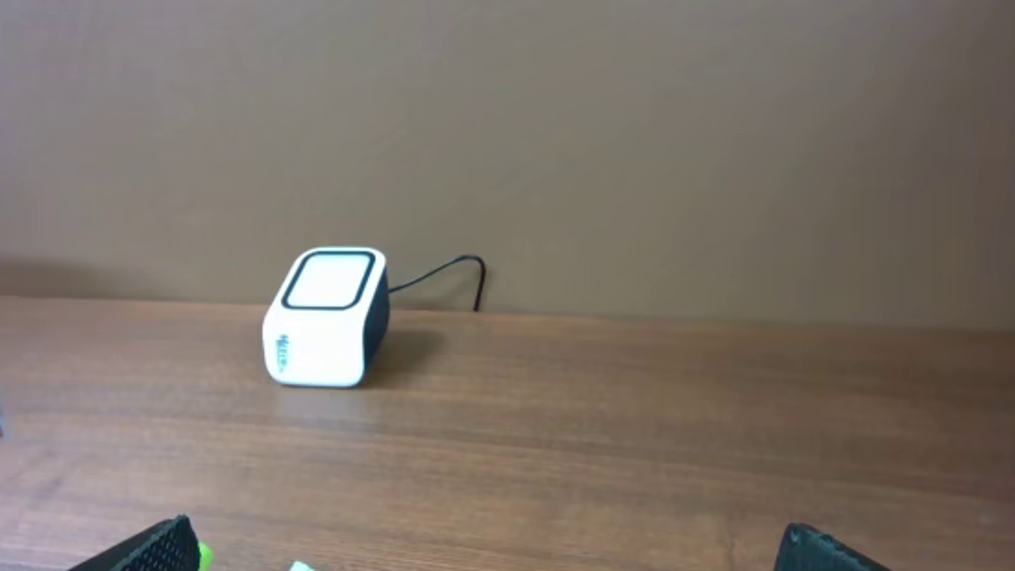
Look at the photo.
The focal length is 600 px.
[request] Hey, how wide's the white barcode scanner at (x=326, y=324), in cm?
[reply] 10.4 cm
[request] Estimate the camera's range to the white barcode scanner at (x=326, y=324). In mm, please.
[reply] 492 mm
